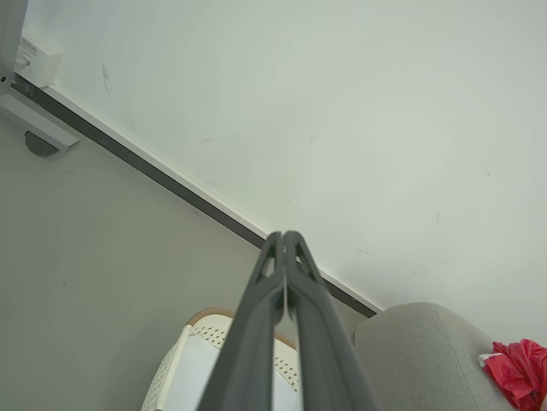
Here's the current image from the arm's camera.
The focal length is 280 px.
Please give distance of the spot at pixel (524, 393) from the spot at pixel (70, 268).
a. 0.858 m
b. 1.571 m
a
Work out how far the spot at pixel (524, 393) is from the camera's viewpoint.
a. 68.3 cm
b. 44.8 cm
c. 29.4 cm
b
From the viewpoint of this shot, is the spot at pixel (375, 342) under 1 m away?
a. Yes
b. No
a
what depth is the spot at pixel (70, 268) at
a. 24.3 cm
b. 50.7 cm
b
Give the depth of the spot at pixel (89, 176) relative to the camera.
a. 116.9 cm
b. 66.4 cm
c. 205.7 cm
b
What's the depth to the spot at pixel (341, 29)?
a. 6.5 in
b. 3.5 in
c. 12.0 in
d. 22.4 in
d
